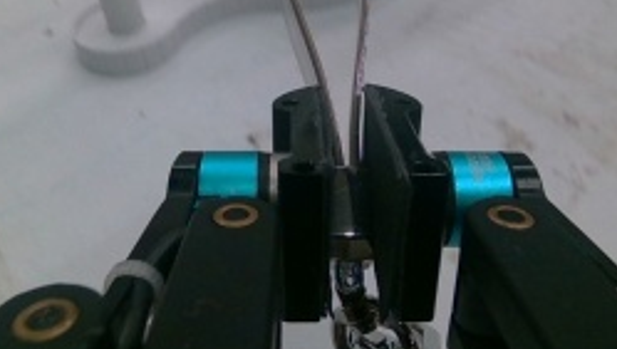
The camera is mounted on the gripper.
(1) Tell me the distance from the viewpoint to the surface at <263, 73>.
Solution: 10.9 in
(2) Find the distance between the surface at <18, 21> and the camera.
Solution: 12.5 in
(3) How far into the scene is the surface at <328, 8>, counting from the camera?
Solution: 12.4 in
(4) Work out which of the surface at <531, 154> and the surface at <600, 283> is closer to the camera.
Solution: The surface at <600, 283>
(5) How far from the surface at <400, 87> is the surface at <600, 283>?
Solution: 8.3 in
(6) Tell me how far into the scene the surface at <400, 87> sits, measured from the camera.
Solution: 10.5 in
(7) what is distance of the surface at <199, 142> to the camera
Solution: 9.7 in
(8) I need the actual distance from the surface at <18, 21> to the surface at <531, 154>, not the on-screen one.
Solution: 11.8 in
